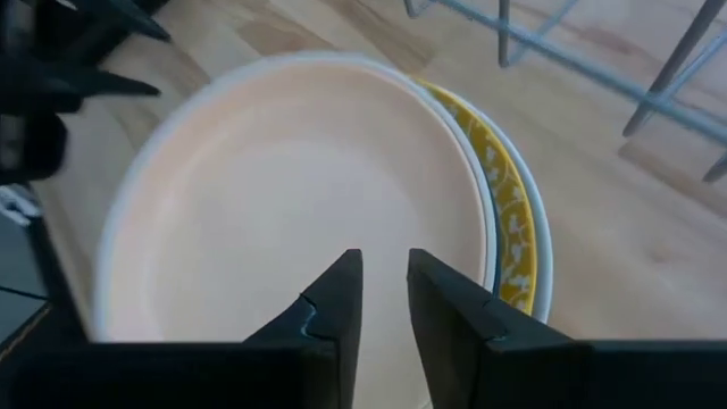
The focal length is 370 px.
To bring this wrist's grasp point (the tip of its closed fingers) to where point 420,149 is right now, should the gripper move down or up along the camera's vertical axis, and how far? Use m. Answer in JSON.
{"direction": "up", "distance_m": 0.042}

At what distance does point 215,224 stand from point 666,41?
0.897ft

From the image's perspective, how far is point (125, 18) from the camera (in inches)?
6.95

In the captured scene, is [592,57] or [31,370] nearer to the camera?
[31,370]

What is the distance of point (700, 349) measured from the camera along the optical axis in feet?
0.116

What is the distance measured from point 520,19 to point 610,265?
16.6 centimetres

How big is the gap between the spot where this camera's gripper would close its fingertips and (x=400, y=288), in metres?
0.053

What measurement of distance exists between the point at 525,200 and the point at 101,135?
1.174ft

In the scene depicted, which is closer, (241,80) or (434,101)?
(434,101)

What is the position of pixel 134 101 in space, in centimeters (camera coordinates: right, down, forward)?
(-20.9, -9.1, 33.7)

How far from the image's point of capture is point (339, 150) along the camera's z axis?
0.188 m

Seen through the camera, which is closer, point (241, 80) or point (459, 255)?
point (459, 255)

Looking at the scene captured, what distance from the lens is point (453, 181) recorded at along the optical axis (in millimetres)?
156

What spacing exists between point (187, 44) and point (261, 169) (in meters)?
0.221

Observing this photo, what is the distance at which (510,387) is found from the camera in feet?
0.166

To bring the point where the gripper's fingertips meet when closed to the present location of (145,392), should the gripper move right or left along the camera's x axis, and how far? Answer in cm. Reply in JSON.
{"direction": "left", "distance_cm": 3.1}

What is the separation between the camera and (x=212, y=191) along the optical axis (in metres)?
0.202

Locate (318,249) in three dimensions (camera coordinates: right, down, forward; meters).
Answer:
(-0.021, 0.023, 0.178)

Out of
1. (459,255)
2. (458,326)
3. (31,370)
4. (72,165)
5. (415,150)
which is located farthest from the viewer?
(72,165)

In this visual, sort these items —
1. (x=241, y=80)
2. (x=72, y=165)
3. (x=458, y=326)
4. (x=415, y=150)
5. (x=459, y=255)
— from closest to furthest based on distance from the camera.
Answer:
(x=458, y=326)
(x=459, y=255)
(x=415, y=150)
(x=241, y=80)
(x=72, y=165)

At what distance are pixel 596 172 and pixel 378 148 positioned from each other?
12.0 centimetres

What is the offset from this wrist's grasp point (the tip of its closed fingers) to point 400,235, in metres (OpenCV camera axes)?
(0.006, -0.003, 0.057)

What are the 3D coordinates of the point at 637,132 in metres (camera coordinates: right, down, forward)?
(0.148, -0.037, 0.198)

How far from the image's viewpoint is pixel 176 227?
0.652ft

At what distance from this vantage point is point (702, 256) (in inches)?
6.68

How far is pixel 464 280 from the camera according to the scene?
0.274 ft
